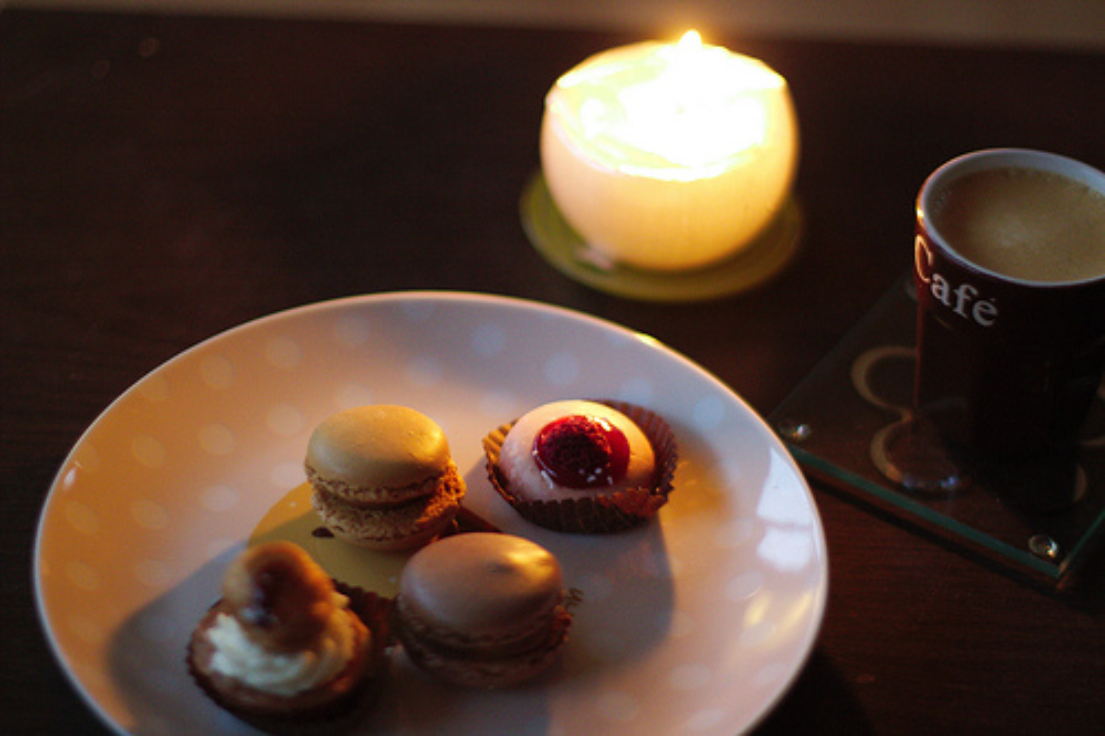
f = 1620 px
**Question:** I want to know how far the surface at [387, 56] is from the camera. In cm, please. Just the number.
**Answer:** 69.9

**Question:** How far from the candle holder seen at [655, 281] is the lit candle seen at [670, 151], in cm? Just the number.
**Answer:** 5.6

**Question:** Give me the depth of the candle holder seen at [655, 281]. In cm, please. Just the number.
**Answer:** 57.8

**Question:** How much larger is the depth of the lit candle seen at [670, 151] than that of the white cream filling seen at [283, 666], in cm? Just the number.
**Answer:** 13.2

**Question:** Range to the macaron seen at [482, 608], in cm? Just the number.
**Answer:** 41.7

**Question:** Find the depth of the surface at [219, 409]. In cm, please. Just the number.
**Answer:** 49.8

